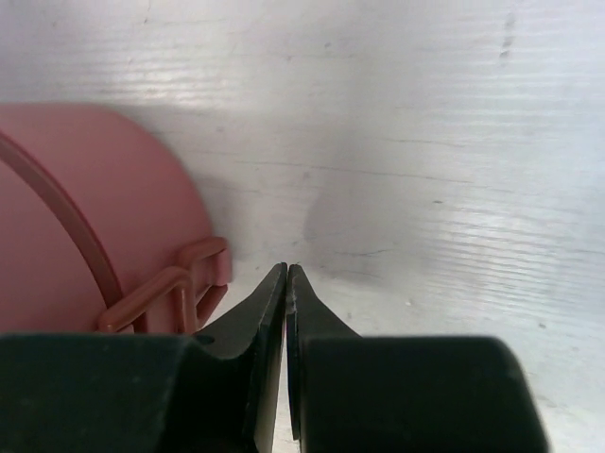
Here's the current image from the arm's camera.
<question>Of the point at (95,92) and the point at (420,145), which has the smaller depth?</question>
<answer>I'd say the point at (420,145).</answer>
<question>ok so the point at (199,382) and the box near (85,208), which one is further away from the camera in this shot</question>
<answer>Probably the box near (85,208).</answer>
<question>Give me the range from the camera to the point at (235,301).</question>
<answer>19.5 cm or so.</answer>
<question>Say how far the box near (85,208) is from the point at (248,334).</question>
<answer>Roughly 7.5 cm in a straight line.</answer>
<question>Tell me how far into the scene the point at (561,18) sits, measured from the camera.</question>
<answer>Close to 12.0 cm.</answer>
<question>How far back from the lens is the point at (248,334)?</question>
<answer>About 8.0 cm from the camera.</answer>
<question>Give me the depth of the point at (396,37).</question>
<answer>That's 13.5 cm.</answer>
